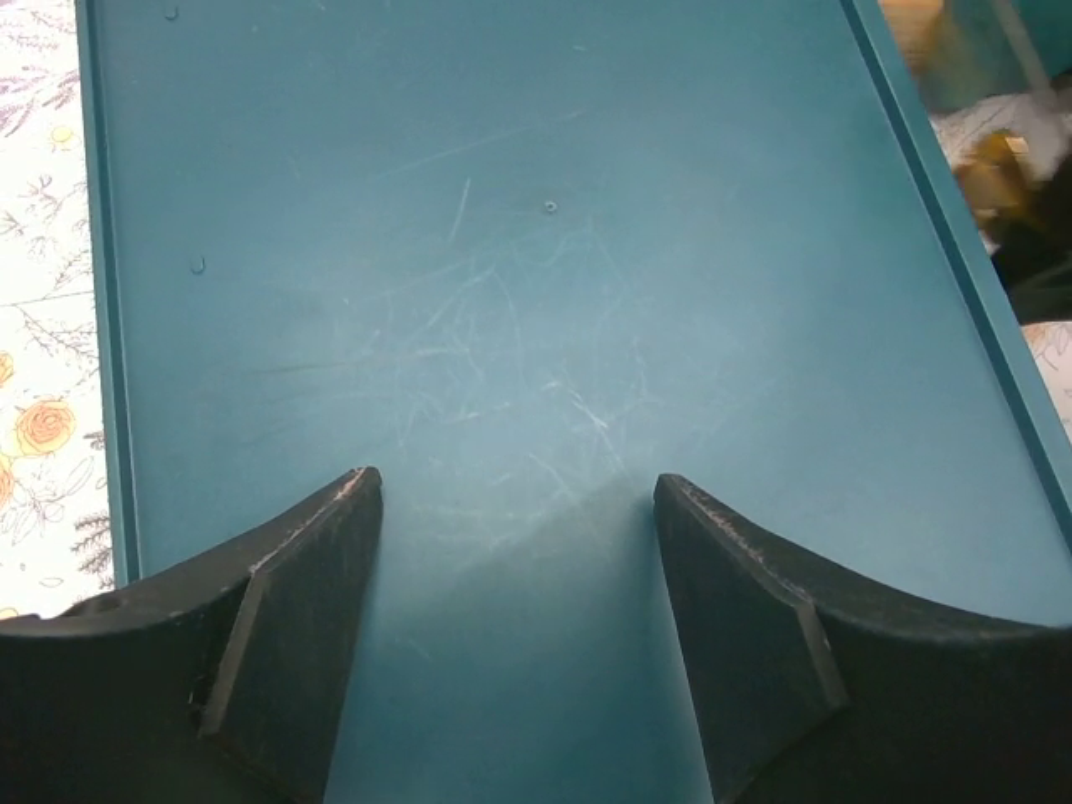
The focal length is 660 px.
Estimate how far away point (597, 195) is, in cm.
17.4
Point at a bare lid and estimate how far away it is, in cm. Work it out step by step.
Pixel: (536, 252)
Opposite edges: (128, 401), (1004, 401)
Size in the image = 1004 − 128 = 876 px
Physical size ≈ 21.6 cm
Distance = focal length × physical size ÷ size in the image = 660 × 21.6 ÷ 876 = 16.3 cm
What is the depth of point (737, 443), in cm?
15.9
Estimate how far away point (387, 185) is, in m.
0.17
